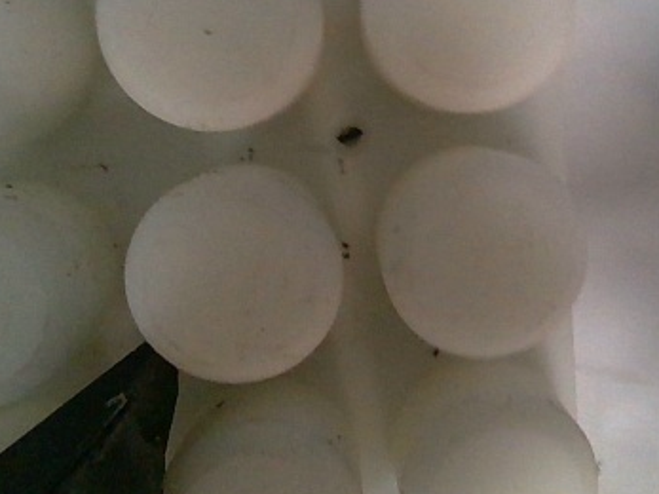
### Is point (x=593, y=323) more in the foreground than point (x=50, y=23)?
No.

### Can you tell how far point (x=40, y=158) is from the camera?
~10.8 cm.

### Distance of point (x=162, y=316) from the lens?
~9.0 cm.

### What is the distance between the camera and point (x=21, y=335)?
~9.5 cm.

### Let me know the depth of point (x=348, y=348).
~11.0 cm.

